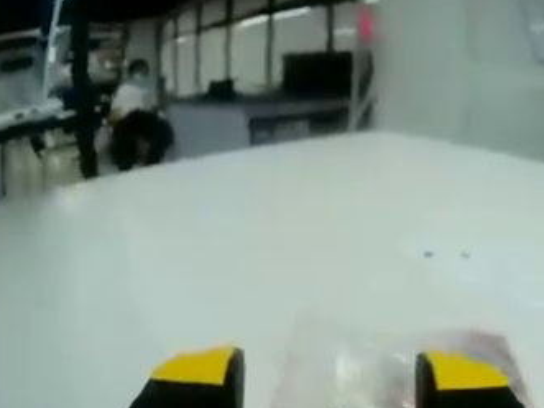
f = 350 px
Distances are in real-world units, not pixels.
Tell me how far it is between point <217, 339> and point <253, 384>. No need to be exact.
about 44 millimetres
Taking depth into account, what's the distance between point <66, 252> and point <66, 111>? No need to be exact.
about 254 millimetres
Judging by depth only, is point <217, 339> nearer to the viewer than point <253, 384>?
no
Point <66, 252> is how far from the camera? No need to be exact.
about 304 millimetres
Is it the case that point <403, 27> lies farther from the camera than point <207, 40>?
no
